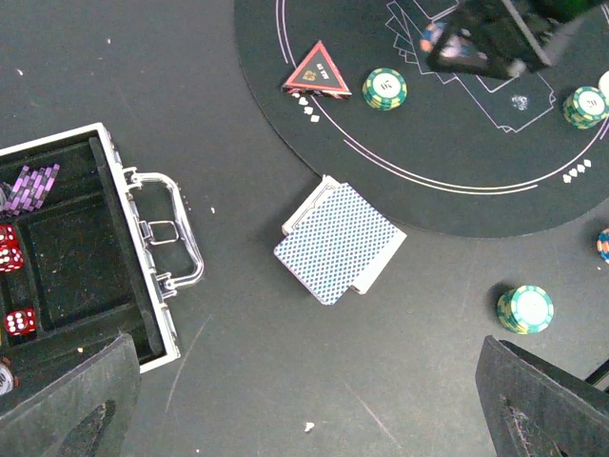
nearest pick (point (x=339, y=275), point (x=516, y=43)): point (x=516, y=43)
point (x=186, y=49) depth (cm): 37.4
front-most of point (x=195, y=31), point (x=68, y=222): point (x=68, y=222)
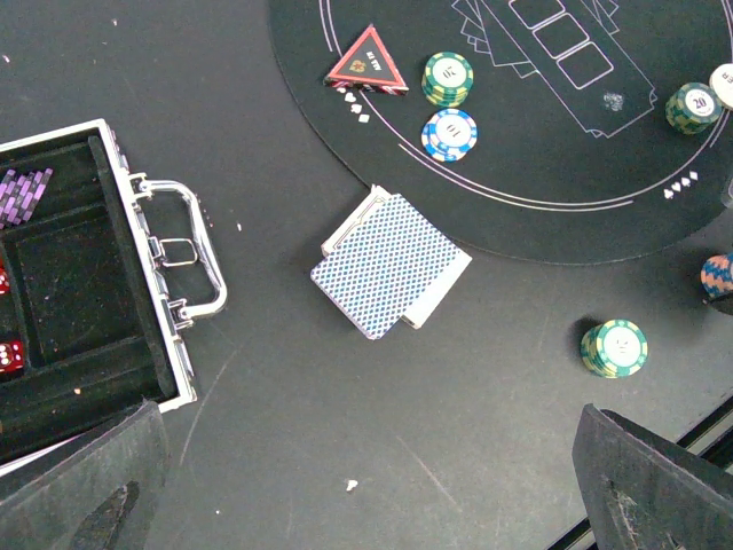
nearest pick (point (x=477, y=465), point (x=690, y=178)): point (x=477, y=465)
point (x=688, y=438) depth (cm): 33.8
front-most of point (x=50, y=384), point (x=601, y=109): point (x=50, y=384)
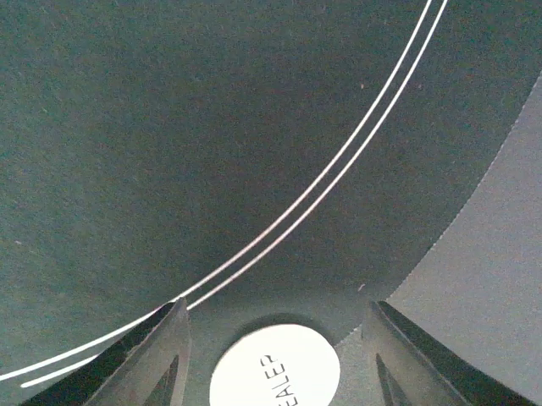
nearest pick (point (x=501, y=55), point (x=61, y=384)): point (x=61, y=384)
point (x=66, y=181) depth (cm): 9.4
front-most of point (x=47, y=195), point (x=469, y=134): point (x=47, y=195)
